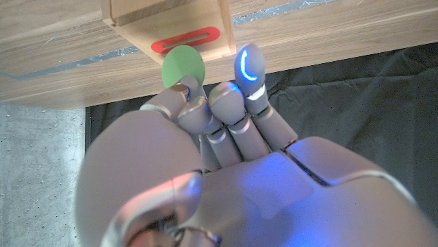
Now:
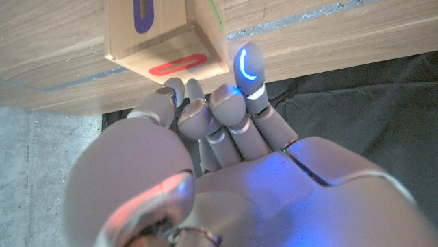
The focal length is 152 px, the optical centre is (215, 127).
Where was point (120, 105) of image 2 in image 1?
[107, 97]
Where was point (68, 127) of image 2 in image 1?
[46, 122]
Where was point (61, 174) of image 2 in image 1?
[39, 173]
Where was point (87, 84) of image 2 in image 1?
[69, 72]
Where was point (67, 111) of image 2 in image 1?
[44, 103]
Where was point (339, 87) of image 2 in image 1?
[328, 80]
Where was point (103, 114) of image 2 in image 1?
[87, 108]
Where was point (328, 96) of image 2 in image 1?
[318, 88]
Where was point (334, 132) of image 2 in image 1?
[323, 123]
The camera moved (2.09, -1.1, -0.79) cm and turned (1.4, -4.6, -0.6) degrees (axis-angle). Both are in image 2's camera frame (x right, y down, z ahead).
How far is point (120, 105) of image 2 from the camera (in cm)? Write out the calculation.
Same point in image 1: (107, 97)
Lens distortion: small
Without the rotation = (107, 97) rotated by (-1.4, 4.6, 0.6) degrees = (125, 101)
Parallax in x = 125 - 120 = 5 px, too small to triangulate
Depth ≈ 55.1 cm
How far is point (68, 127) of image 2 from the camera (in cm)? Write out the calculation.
Same point in image 1: (46, 122)
Lens distortion: small
Without the rotation = (46, 122) rotated by (-1.4, 4.6, 0.6) degrees = (71, 124)
Parallax in x = 71 - 68 = 3 px, too small to triangulate
Depth ≈ 63.5 cm
